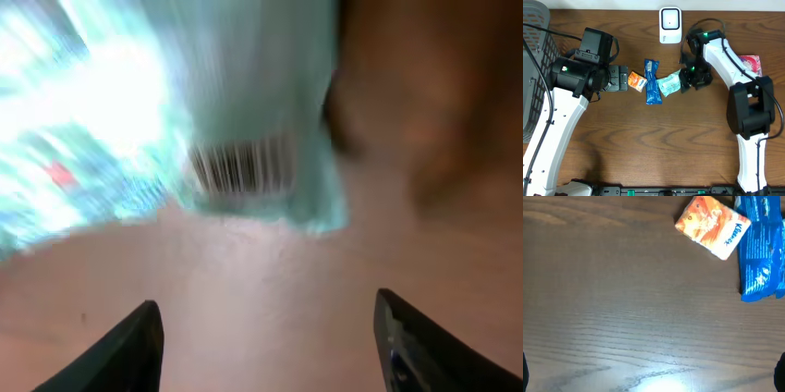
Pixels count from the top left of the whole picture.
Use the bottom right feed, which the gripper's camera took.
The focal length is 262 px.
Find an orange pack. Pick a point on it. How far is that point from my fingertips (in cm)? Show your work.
Where the fingertips would meet: pixel (647, 366), depth ≈ 9.5 cm
Orange pack: pixel (712, 223), depth ≈ 29.9 cm
Forward = object depth - fingertip depth = 29.9 - 9.5 = 20.4 cm
Right of the fingertips ≈ 7.2 cm
Down from the fingertips ≈ -9.1 cm
Total distance = √(forward² + right² + down²) = √(20.4² + 7.2² + (-9.1)²) = 23.5 cm
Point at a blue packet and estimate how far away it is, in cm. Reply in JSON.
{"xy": [760, 224], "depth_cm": 29.8}
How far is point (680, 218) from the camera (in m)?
0.305
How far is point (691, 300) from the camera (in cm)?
33.1
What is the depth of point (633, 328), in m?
0.333
